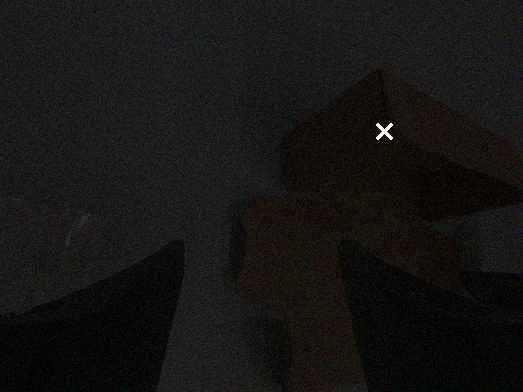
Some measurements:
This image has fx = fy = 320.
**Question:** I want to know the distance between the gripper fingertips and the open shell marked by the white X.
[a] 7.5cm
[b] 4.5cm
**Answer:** [a] 7.5cm

